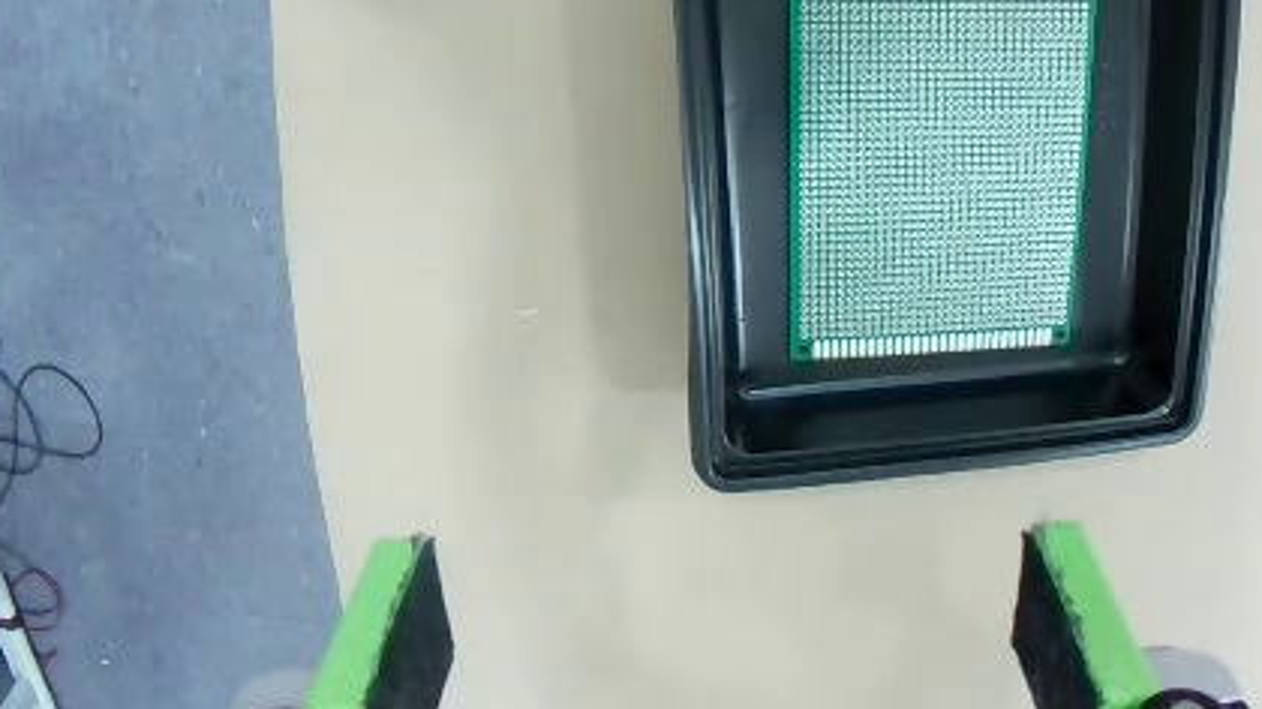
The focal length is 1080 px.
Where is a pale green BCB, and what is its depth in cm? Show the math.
Location: (941, 133)
Edges: (791, 136), (1089, 136)
Apparent span = 1089 - 791 = 298 px
Real span: about 8.0 cm
Distance from the camera = focal length * real span / apparent span = 1080 * 8.0 / 298 = 29.0 cm
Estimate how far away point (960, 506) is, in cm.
31.6
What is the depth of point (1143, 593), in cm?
33.4
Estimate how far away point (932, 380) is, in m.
0.297
